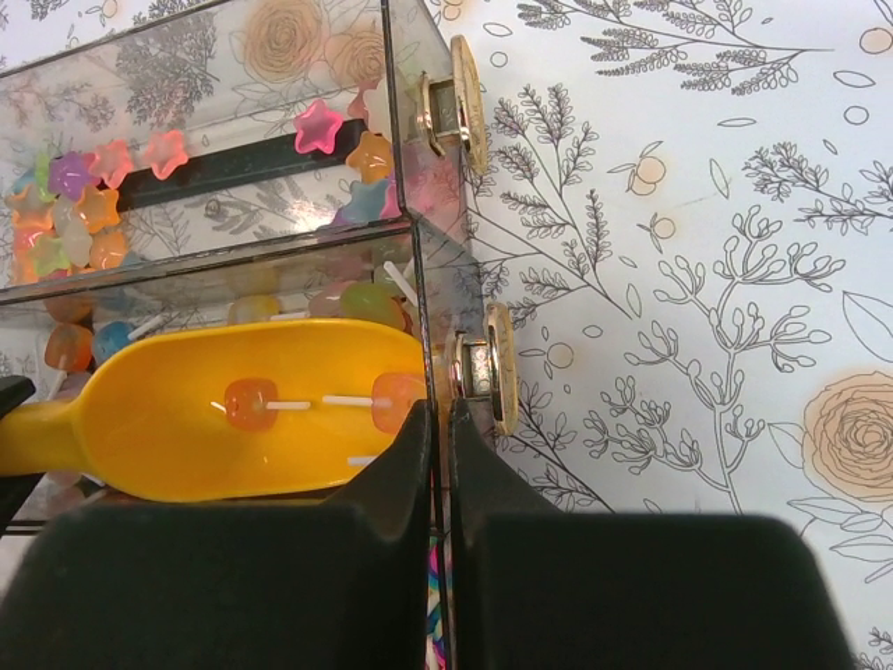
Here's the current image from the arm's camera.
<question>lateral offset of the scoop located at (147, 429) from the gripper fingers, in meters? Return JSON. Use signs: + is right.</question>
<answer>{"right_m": -0.106}</answer>
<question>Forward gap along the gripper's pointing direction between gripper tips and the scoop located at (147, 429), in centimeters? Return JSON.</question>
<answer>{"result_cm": 1.9}</answer>
